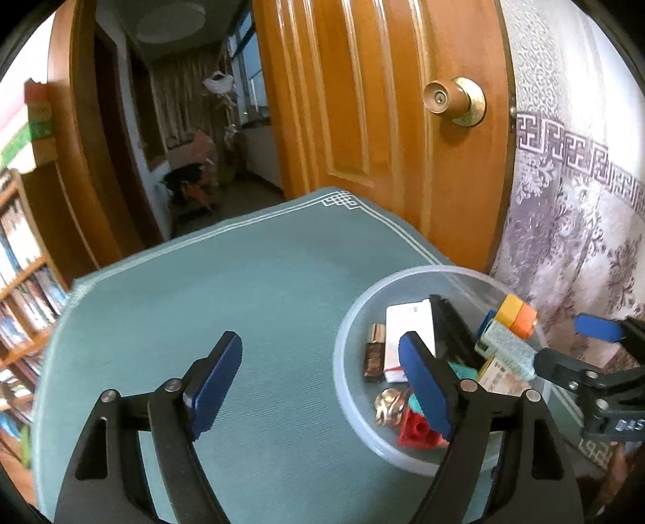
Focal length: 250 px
> From where this photo was taken, how far away is the red brick @ [415, 429]? Answer in cm. Number only.
15
> how far is the wooden door @ [383, 120] from the small brown bottle @ [374, 355] in real life
Answer in cm. Number only.
41
> Work out how far the yellow-and-orange brick @ [517, 317] is from the camera's viewpoint. Answer in cm. Number only.
17
> Judging from the image, how far is the green cloth @ [241, 290] from the white box @ [407, 322]? Answer in cm. Number only.
23
> the green cloth @ [241, 290] vs point [294, 234], which is further away
point [294, 234]
> What's the camera depth reading for the brass knob @ [453, 100]? Answer in cm. Number only.
21
